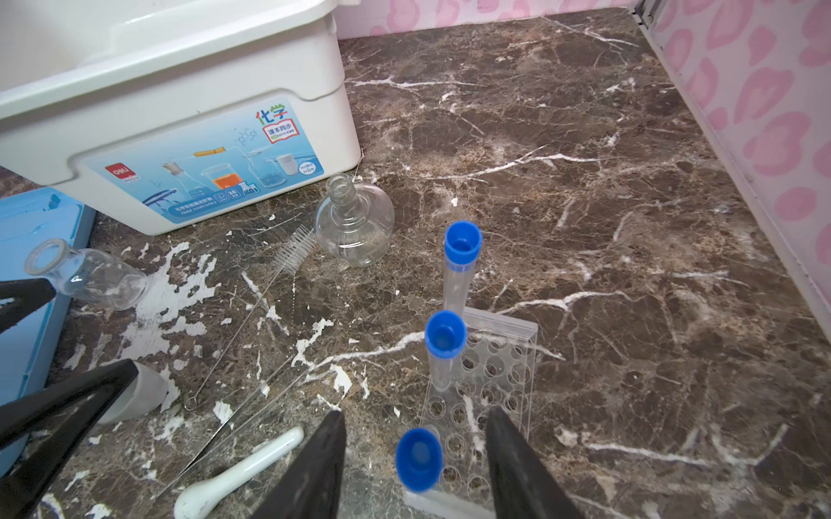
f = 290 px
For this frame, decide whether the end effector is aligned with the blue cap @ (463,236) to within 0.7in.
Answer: nope
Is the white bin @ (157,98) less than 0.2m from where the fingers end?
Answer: nope
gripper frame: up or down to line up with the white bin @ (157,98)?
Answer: up
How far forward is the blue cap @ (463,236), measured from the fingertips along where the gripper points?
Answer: 5.3cm
